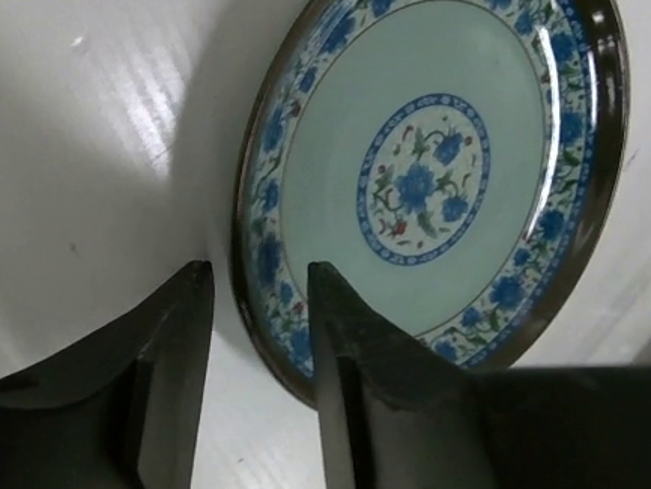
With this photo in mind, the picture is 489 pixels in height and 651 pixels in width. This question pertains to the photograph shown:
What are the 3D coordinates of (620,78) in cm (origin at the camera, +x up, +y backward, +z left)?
(5.4, -19.6, -9.6)

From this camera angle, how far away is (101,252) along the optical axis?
0.431 feet

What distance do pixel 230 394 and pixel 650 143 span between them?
201 millimetres

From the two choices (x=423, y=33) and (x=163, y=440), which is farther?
(x=423, y=33)

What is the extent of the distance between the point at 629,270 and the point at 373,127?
0.176 meters

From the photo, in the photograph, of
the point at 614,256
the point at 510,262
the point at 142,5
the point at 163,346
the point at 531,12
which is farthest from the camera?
the point at 614,256

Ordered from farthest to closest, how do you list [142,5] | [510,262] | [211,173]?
[510,262]
[211,173]
[142,5]

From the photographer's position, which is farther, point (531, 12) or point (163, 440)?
point (531, 12)

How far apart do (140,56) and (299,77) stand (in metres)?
0.037

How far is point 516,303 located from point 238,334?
0.105 meters

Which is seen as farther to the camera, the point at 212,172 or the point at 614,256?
the point at 614,256

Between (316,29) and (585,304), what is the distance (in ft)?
0.628

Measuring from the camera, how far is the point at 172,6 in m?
0.121

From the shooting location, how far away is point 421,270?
19.0 cm

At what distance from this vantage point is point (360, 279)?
0.176m

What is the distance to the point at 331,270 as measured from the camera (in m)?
0.132

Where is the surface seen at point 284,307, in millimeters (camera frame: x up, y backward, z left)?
(-17, -159, 11)

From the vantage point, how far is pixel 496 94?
0.182 metres

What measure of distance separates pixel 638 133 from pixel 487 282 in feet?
0.317

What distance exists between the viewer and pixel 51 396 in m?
0.066

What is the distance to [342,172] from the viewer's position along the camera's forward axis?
0.159m

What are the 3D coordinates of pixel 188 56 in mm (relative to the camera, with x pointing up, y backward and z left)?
(42, -127, 31)

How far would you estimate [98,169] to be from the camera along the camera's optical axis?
124 millimetres
